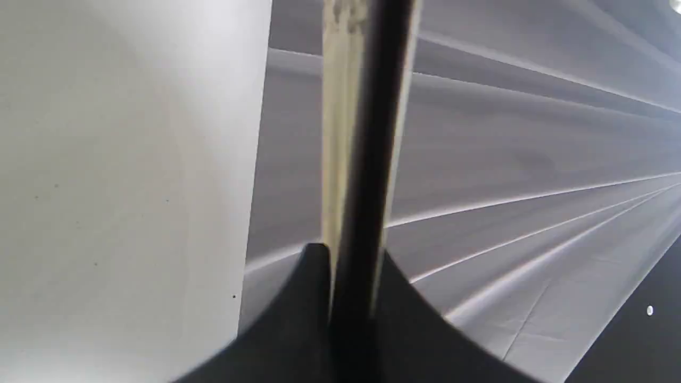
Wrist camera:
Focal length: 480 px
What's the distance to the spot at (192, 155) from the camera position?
0.343 m
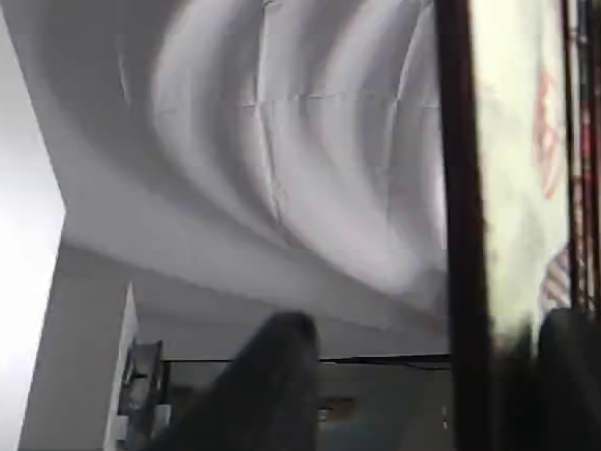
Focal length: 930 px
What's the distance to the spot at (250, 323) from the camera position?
2.196 m
